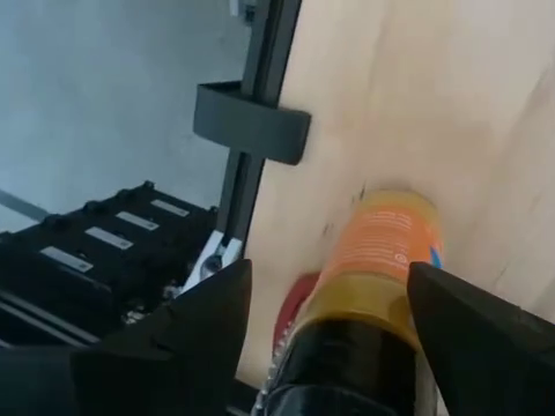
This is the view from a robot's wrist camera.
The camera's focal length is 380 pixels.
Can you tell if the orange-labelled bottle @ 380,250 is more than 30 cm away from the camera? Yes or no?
no
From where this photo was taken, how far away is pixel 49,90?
That's 115.4 cm.
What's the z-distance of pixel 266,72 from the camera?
That's 18.0 cm.
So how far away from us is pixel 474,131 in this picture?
Maybe 15.5 cm.
